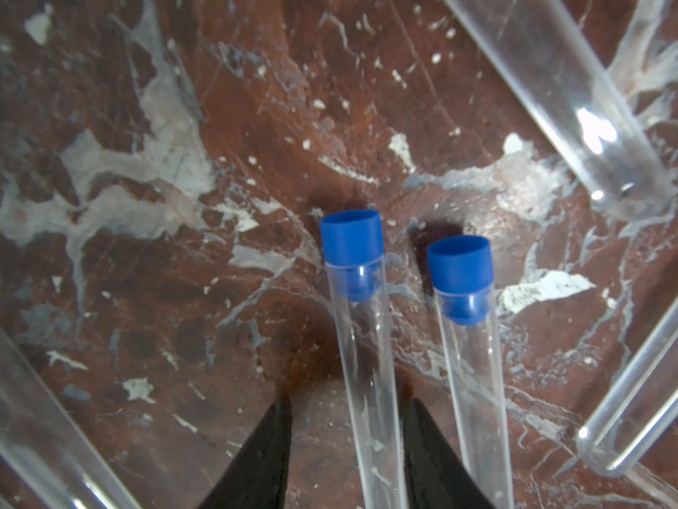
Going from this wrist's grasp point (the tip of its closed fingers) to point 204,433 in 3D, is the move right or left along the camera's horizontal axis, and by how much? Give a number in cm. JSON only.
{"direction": "left", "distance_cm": 4.9}

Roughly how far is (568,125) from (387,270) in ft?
0.19

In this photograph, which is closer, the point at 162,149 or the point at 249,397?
the point at 162,149

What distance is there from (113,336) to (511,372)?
5.02 inches

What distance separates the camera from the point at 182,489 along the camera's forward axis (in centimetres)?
10.8

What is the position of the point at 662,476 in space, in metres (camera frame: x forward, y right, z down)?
(0.106, 0.125, 0.080)

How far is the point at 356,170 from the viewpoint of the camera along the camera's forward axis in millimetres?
76

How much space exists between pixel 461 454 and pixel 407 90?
11.5cm

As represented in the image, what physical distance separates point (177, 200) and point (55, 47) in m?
0.04

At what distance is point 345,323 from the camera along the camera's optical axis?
8.8 centimetres

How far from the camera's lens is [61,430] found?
0.328ft

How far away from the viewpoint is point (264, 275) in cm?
8.4

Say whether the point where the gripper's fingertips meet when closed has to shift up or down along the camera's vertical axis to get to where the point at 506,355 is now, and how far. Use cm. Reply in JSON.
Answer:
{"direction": "up", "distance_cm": 1.9}

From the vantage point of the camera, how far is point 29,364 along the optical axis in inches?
3.66

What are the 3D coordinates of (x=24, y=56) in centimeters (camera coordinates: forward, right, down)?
(7.0, -7.4, -4.4)

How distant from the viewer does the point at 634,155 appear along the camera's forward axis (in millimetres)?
73

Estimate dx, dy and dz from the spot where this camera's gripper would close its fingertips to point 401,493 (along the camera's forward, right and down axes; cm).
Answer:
(1.3, 2.1, 3.5)

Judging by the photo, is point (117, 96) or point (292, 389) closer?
point (117, 96)

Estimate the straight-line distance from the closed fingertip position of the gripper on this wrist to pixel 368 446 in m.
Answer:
0.02

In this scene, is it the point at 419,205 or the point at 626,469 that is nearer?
the point at 419,205

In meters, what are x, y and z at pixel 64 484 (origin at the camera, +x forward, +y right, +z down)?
(0.107, -0.100, 0.078)

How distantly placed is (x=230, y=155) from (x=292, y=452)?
0.10 m

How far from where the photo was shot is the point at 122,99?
0.07 m

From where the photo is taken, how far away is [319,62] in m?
0.07

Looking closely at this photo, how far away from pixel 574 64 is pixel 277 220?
0.08 m
